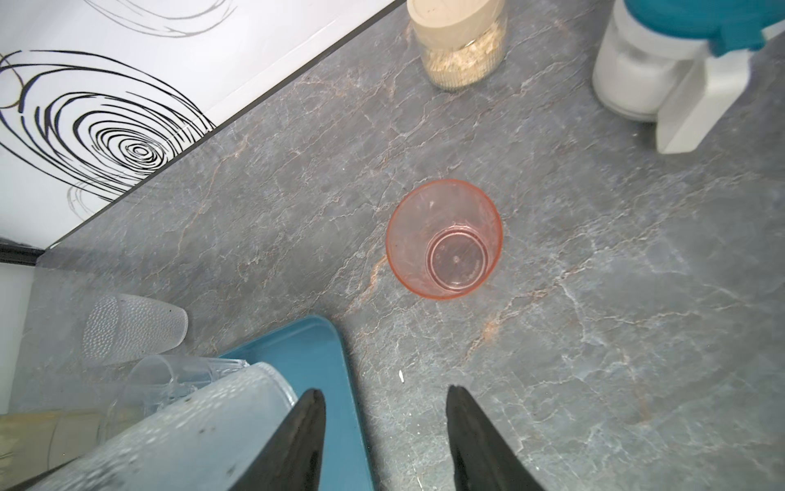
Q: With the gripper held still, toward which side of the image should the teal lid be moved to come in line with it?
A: left
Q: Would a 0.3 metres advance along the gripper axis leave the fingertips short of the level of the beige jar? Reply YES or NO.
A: NO
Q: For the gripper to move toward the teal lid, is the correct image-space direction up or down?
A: up
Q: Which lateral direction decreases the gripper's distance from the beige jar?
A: right
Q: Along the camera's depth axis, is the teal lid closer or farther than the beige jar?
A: closer
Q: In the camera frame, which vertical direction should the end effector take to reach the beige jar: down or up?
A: up
